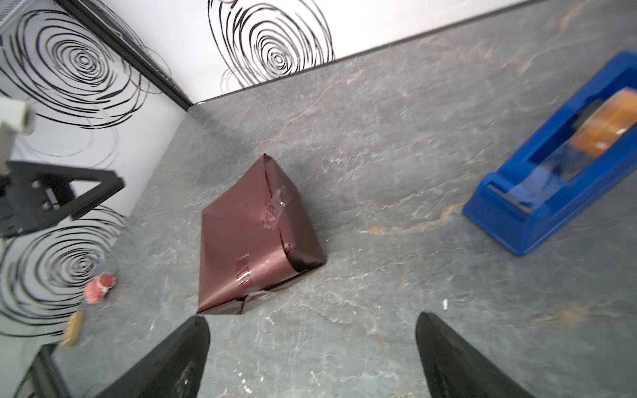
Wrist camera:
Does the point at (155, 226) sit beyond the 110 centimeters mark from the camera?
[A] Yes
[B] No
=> [B] No
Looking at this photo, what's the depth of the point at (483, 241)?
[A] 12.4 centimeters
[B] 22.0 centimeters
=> [B] 22.0 centimeters
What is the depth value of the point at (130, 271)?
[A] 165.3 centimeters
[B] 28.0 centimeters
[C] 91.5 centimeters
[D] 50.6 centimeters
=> [D] 50.6 centimeters
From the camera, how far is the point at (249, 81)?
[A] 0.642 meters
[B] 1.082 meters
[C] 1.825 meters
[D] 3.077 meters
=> [A] 0.642 meters
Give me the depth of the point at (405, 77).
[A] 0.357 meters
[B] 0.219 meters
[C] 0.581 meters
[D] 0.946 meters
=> [A] 0.357 meters
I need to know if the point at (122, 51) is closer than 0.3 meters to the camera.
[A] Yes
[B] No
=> [B] No
